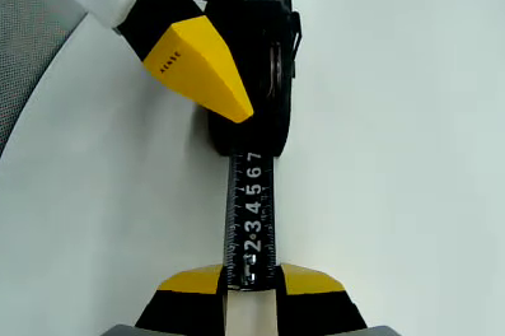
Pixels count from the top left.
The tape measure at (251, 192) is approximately 2 cm in width.
